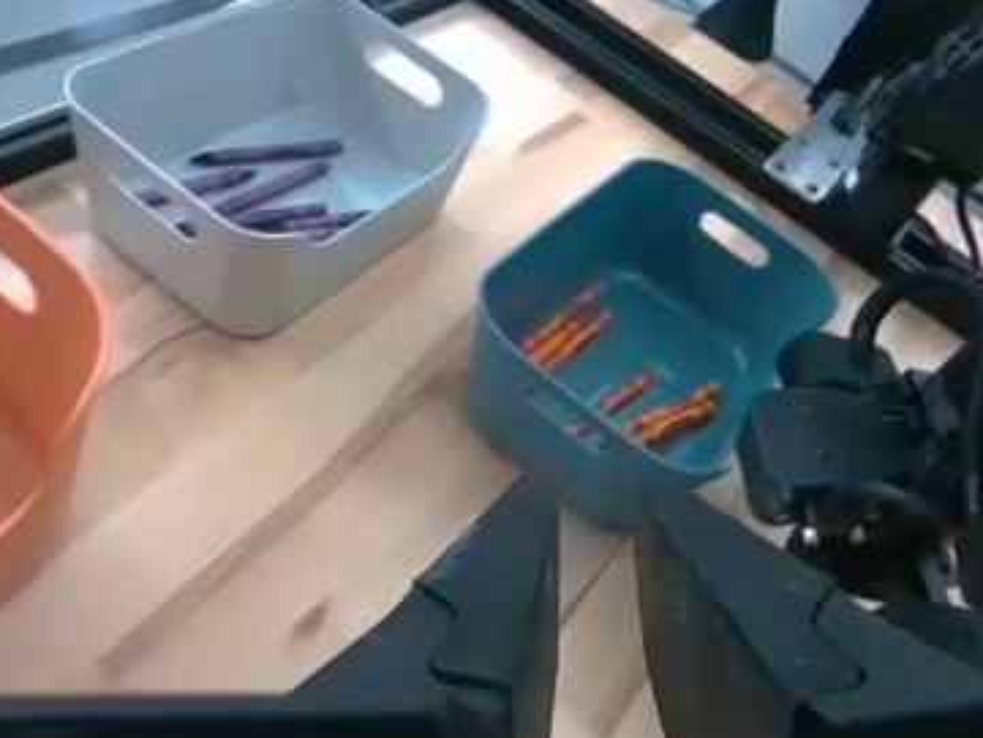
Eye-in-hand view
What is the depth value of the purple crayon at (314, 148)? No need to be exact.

Approximately 54 centimetres.

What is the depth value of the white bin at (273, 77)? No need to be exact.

Approximately 53 centimetres.

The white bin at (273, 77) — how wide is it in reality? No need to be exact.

Approximately 22 centimetres.

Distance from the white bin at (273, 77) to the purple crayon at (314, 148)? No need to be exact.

Approximately 5 centimetres.

